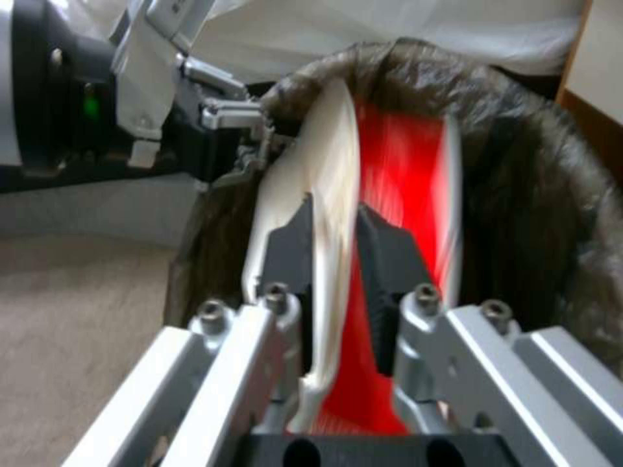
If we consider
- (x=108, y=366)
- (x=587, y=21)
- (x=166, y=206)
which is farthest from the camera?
(x=166, y=206)

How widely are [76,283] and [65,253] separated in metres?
0.102

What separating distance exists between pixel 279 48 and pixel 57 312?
677mm

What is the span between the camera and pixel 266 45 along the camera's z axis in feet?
1.798

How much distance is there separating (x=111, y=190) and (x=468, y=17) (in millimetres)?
812

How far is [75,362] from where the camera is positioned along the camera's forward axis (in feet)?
2.146

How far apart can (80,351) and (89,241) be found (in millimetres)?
275

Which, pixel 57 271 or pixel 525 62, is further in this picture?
pixel 57 271

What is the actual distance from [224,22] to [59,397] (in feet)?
2.027

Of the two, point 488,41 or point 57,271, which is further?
point 57,271

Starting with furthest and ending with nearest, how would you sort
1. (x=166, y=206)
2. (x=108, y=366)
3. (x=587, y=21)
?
(x=166, y=206) > (x=108, y=366) > (x=587, y=21)

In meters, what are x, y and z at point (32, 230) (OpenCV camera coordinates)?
(-0.709, -0.009, 0.790)

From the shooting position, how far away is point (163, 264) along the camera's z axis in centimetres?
80.3

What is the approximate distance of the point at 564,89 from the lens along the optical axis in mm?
569

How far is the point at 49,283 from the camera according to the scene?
2.531ft

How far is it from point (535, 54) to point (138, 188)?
855 mm

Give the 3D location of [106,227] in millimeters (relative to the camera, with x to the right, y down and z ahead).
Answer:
(-539, -16, 821)

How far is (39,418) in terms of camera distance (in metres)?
0.588

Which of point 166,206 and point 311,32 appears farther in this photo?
point 166,206

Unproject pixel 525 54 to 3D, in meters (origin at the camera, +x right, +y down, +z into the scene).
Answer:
(0.378, -0.241, 0.553)

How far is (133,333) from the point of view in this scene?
0.698 metres

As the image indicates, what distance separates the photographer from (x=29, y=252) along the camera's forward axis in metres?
0.793

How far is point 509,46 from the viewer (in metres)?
0.550
